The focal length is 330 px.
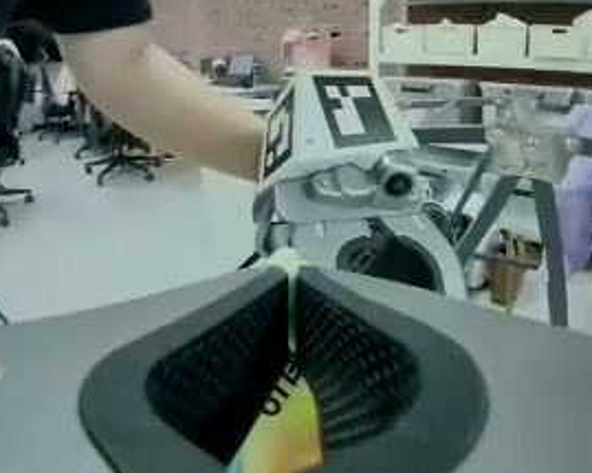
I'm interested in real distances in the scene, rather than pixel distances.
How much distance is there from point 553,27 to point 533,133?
136.4 centimetres

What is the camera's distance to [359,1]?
6.545 feet

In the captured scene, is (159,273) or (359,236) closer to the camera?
(359,236)

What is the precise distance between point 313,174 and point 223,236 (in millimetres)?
1772

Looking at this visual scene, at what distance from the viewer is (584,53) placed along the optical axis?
39.91 inches

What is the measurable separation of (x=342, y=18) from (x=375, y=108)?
247.8 cm

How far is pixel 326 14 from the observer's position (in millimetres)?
2173

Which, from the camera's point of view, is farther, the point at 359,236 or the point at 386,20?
the point at 386,20

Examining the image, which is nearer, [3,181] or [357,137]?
[357,137]

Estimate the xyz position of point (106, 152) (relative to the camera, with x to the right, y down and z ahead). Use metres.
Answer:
(-1.883, -0.716, 2.992)

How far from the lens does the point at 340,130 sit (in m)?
0.19

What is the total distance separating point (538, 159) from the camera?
0.28 meters

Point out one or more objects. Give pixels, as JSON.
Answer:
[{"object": "cloth", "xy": [269, 456]}]

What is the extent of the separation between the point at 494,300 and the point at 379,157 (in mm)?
1469

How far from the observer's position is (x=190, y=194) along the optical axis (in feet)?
7.95

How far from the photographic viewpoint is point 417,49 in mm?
1434

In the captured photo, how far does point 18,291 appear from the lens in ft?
4.40

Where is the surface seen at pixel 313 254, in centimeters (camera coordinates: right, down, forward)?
(1.0, 1.0, 19.7)
